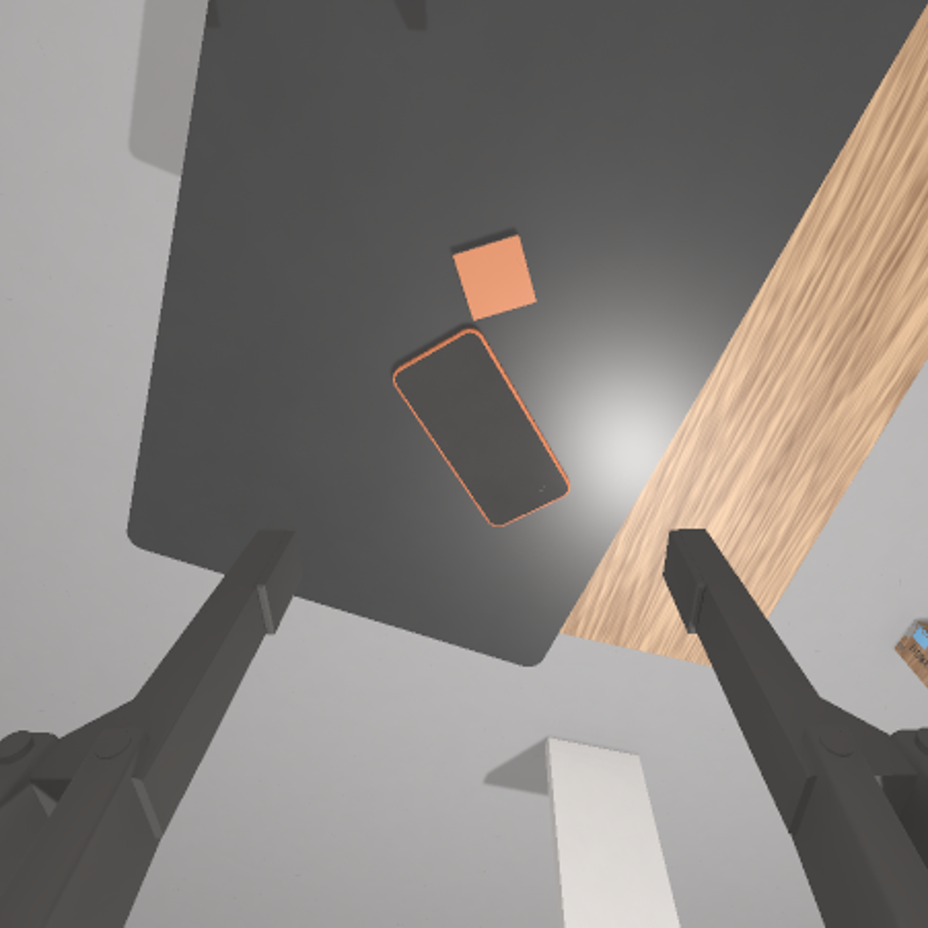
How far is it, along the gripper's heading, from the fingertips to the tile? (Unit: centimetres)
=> 27.5 cm
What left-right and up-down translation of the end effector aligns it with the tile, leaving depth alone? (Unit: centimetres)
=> right 0.4 cm; up 2.8 cm
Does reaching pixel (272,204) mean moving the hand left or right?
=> left
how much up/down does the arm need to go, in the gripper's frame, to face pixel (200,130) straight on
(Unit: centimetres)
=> up 11.7 cm
